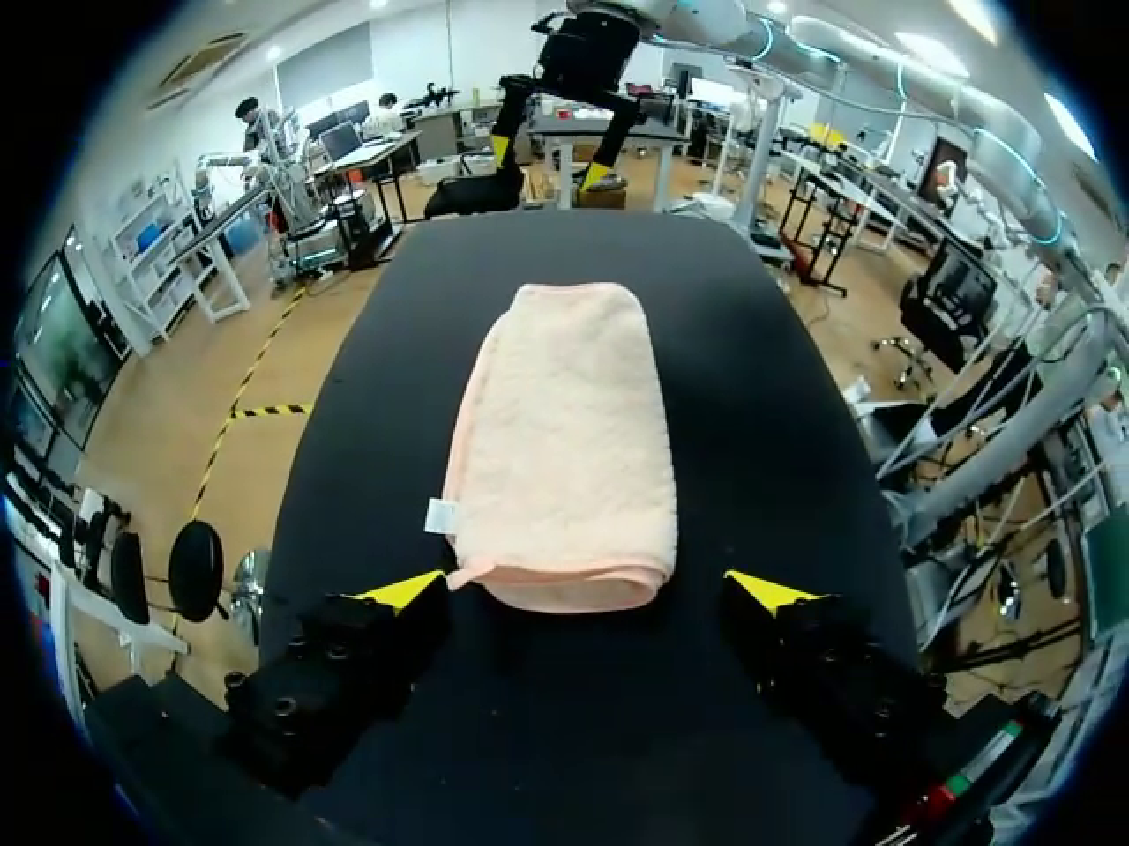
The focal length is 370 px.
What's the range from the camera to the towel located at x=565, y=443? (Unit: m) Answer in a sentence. It's 0.316m away.
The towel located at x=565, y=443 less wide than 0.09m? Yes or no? no
